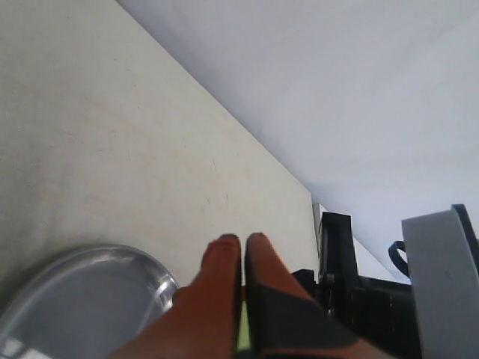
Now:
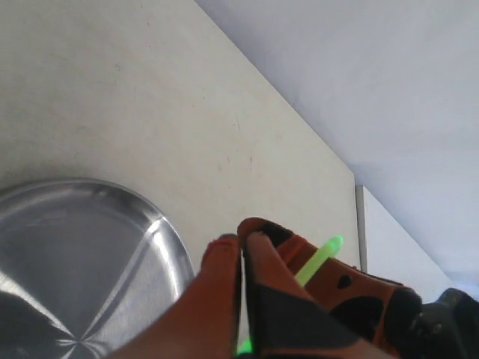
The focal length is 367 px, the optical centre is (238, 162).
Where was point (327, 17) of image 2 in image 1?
[288, 66]
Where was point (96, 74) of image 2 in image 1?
[96, 142]
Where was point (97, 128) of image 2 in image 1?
[101, 193]
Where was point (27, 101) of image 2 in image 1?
[43, 180]
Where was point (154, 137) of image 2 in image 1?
[147, 192]
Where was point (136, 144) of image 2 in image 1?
[134, 202]
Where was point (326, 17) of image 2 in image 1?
[287, 66]
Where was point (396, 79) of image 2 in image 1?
[346, 115]
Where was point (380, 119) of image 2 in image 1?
[333, 147]
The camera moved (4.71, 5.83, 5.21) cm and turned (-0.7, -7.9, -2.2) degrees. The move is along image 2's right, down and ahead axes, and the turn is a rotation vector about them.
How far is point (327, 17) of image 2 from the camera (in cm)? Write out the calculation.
In image 1: (288, 66)
Lens distortion: small
Without the rotation = (288, 66) rotated by (0.7, 7.9, 2.2) degrees = (345, 61)
Parallax in y = 61 - 17 = 44 px
Pixels from centre = 61 - 162 = -101 px
Depth = (focal length · move down - pixels from centre · move ahead) / parallax = (367 · 5.83 - (-101) · 5.21) / 44 = (2139.61 - (-526.21)) / 44 = 2665.82 / 44 = 60.6 cm
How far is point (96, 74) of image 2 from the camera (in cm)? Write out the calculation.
In image 1: (96, 142)
Lens distortion: small
Without the rotation = (96, 142) rotated by (0.7, 7.9, 2.2) degrees = (152, 134)
Parallax in y = 134 - 74 = 60 px
Pixels from centre = 134 - 162 = -28 px
Depth = (focal length · move down - pixels from centre · move ahead) / parallax = (367 · 5.83 - (-28) · 5.21) / 60 = (2139.61 - (-145.88)) / 60 = 2285.49 / 60 = 38.1 cm
